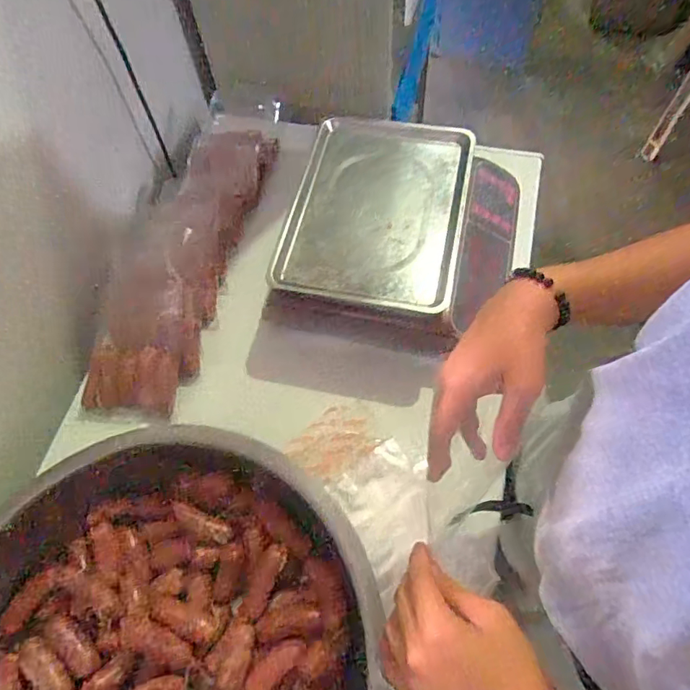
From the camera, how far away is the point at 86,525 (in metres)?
0.600

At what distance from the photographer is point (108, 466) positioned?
0.596 metres

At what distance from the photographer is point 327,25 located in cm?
91.0

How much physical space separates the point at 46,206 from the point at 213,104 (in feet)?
1.057

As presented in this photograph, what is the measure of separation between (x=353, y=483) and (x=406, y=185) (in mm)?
427

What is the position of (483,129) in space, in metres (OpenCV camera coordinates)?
(0.303, -0.472, 1.165)

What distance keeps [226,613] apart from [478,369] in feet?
1.312

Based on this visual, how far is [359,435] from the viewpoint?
685mm

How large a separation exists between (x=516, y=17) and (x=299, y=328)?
0.717 metres

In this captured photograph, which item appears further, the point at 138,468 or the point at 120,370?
the point at 120,370

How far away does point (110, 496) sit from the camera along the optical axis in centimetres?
60.5

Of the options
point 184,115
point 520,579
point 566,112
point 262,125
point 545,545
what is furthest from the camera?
point 566,112

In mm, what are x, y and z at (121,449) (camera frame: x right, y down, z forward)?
(-249, 116, 592)

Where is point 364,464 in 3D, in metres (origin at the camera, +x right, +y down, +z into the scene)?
(0.025, 0.150, 0.670)

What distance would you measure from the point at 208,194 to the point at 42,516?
54.5 cm

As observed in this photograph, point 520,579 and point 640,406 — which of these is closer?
point 640,406

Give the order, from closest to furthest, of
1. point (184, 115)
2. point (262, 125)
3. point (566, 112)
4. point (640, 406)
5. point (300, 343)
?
point (640, 406) → point (300, 343) → point (184, 115) → point (262, 125) → point (566, 112)

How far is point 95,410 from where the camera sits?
763 mm

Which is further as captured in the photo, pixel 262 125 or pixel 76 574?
pixel 262 125

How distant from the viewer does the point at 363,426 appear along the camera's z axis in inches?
27.21

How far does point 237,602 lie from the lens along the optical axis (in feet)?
1.965

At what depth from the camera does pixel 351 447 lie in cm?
67.7

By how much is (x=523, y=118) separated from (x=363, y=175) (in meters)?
0.590
